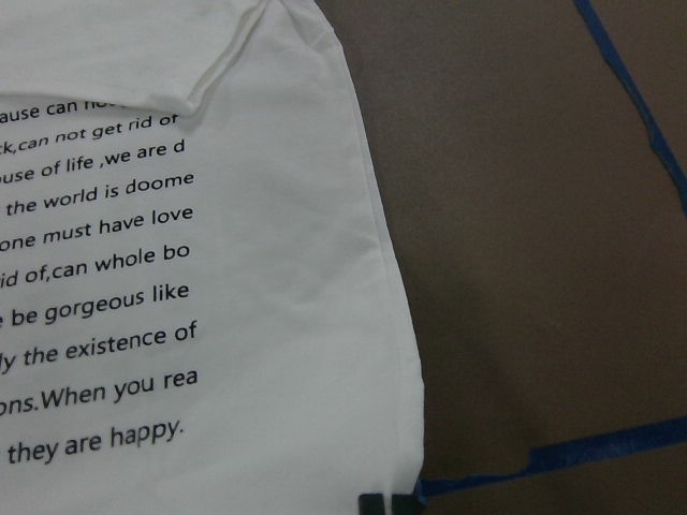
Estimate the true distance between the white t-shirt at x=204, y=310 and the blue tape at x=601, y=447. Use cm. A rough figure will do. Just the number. 20
